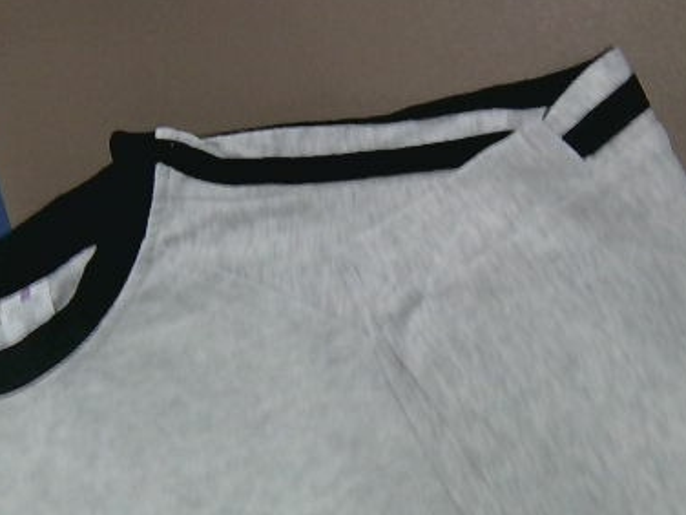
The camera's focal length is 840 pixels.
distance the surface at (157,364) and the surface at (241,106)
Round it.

Around 11 cm.

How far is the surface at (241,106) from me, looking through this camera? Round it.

Roughly 36 cm from the viewpoint.

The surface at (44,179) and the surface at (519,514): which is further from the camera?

I think the surface at (44,179).

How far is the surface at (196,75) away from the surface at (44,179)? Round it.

Approximately 8 cm.

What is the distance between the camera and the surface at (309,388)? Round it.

I'd estimate 32 cm.

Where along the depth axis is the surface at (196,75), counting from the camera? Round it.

It's roughly 37 cm from the lens.

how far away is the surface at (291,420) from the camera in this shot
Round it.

The surface at (291,420) sits about 32 cm away.

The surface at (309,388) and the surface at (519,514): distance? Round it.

Looks like 9 cm.

